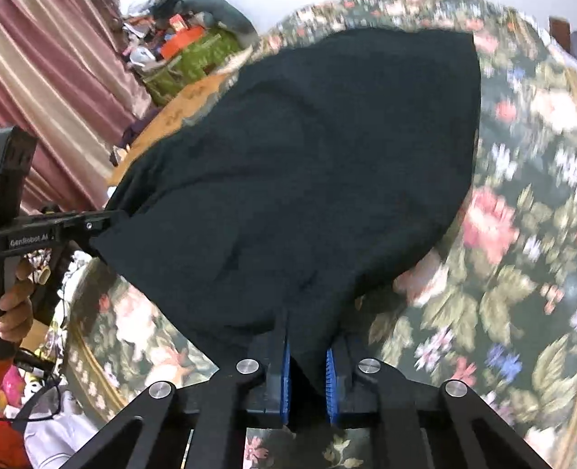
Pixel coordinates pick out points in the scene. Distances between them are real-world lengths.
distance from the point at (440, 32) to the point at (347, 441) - 40 cm
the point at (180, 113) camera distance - 78 cm
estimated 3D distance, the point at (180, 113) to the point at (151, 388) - 89 cm
